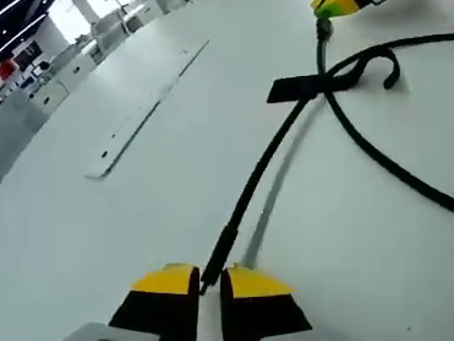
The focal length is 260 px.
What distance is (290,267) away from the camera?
12.3 cm

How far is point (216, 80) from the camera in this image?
284 mm

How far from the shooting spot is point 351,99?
172 millimetres

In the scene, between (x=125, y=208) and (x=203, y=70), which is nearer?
(x=125, y=208)

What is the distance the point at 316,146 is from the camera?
0.163 metres

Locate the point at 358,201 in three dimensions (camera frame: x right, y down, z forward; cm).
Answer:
(7.2, 1.8, 12.7)

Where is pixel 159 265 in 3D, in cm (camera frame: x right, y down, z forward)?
(-4.3, 6.4, 15.9)

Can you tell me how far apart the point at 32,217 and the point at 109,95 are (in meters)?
0.286

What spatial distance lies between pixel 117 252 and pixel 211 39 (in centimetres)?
35.5

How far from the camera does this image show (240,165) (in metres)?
0.184

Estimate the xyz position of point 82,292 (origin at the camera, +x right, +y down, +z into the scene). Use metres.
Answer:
(-0.113, 0.103, 0.169)

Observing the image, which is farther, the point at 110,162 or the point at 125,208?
the point at 110,162

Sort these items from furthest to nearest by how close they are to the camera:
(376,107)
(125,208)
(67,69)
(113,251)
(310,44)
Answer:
(67,69) → (310,44) → (125,208) → (113,251) → (376,107)

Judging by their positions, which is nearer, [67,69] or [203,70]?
[203,70]

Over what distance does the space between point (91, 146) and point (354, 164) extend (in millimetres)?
338

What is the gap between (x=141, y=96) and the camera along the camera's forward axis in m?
0.365

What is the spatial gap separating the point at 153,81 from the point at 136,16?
8.465 feet

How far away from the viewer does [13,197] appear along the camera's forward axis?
0.403 m

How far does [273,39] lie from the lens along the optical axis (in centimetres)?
28.9

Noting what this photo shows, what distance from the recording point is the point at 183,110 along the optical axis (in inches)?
10.82

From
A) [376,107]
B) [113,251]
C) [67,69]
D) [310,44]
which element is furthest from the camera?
[67,69]

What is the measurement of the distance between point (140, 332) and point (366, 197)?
123mm

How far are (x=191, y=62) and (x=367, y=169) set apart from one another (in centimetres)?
31.3
